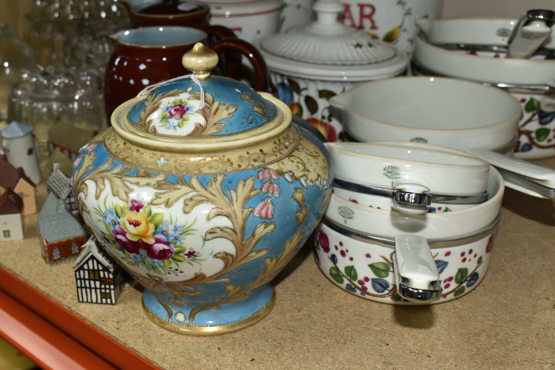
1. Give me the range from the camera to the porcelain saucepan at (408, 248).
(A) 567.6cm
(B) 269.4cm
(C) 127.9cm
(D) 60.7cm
(D) 60.7cm
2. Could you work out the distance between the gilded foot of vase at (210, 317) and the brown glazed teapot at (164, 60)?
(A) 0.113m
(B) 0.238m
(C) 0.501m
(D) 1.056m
(B) 0.238m
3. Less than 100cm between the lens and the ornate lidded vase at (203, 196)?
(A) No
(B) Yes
(B) Yes
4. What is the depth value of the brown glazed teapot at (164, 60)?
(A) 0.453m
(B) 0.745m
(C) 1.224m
(B) 0.745m
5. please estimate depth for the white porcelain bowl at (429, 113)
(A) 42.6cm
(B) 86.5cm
(B) 86.5cm
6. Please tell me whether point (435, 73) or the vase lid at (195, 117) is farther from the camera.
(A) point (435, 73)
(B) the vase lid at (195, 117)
(A) point (435, 73)
